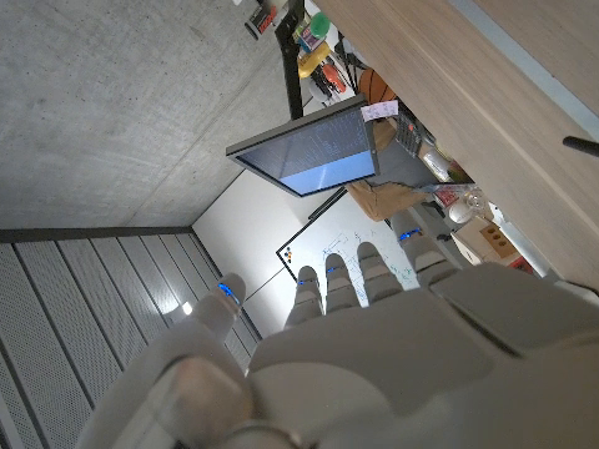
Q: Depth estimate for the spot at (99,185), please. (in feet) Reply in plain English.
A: The spot at (99,185) sits about 4.8 ft away.
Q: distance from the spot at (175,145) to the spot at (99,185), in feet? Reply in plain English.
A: roughly 1.6 ft
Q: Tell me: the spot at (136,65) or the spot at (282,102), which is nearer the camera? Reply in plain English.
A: The spot at (136,65) is closer to the camera.
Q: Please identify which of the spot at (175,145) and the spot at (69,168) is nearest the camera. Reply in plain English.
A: Going with the spot at (69,168).
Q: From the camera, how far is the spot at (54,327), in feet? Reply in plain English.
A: About 3.9 ft from the camera.
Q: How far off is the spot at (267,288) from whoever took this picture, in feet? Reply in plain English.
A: Depth: 8.1 ft.
